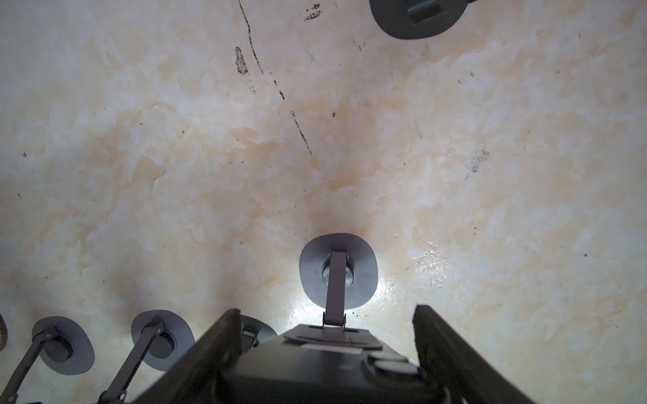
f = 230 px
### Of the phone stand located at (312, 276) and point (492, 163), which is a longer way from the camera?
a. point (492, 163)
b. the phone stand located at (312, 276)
b.

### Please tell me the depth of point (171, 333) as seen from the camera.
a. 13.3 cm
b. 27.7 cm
b.

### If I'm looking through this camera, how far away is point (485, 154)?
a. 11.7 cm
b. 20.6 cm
b.

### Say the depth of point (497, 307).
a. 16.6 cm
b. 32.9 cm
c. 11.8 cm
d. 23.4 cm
d.

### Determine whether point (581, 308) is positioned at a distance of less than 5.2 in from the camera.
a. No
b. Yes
a.

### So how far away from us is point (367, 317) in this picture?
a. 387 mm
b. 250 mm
b.

